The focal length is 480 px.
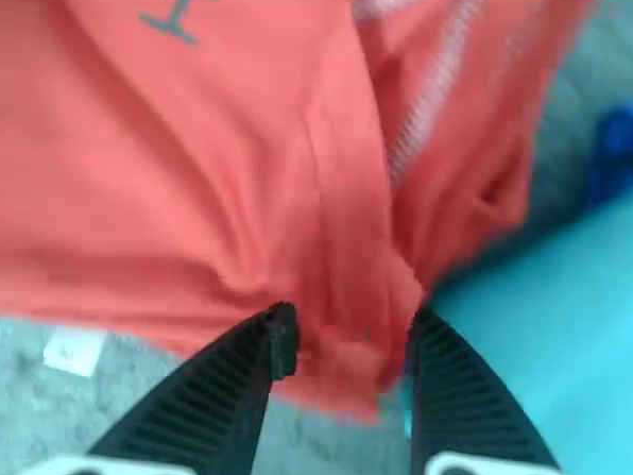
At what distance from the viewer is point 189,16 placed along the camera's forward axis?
0.431 ft

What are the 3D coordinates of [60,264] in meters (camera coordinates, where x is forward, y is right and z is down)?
(0.148, -0.078, 0.008)

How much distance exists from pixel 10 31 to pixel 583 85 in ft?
0.548

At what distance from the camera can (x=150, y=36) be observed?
0.133 meters

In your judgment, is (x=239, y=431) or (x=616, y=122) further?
(x=616, y=122)

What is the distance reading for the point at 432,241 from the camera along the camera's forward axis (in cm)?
14.3

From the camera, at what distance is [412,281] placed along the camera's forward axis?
13.9 cm

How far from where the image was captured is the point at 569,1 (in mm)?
134

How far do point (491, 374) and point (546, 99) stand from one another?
90 millimetres

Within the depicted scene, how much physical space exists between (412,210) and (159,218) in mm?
76

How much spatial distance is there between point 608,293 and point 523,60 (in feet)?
0.219

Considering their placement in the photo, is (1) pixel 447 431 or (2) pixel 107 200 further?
(2) pixel 107 200

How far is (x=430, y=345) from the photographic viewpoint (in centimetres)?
11.0

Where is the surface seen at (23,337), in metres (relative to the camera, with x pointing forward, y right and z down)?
(0.164, -0.098, 0.034)

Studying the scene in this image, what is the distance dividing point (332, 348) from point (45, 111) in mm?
108

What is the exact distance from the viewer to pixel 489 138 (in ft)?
0.445

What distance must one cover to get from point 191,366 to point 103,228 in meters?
0.067

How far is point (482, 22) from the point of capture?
0.421 feet

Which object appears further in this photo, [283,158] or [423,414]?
[283,158]

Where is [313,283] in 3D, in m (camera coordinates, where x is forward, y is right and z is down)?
(0.147, -0.001, 0.014)

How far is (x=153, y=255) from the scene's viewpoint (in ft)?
0.488
